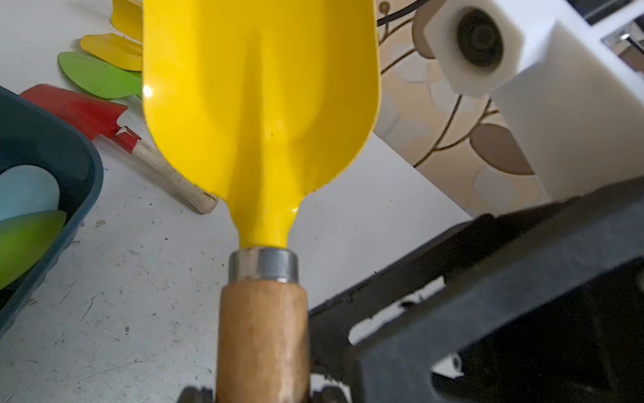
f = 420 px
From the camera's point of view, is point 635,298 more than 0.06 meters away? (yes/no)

yes

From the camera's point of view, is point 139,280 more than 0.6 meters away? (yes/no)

no

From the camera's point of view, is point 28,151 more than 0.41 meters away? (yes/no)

no

